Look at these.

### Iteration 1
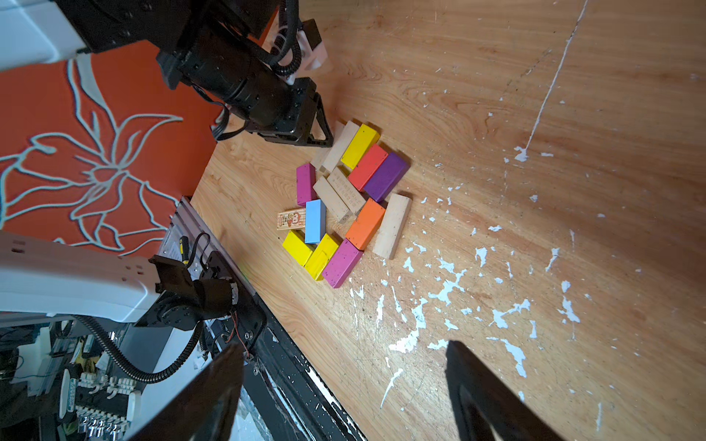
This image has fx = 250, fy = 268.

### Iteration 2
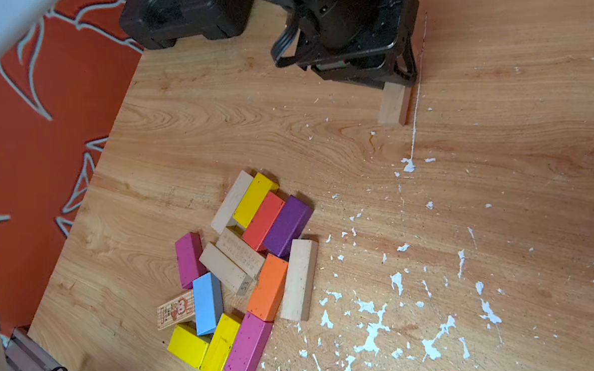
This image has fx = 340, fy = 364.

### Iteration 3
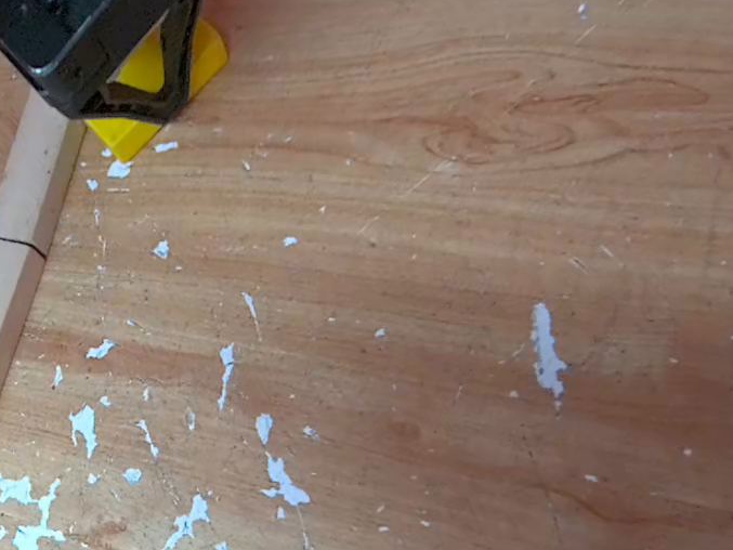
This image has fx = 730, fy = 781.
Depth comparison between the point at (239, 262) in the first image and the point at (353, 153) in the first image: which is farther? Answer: The point at (239, 262) in the first image.
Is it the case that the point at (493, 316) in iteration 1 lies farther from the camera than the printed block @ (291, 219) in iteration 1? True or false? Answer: False.
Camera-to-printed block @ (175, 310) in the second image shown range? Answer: 0.415 metres.
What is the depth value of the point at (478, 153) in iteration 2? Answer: 0.292 metres.
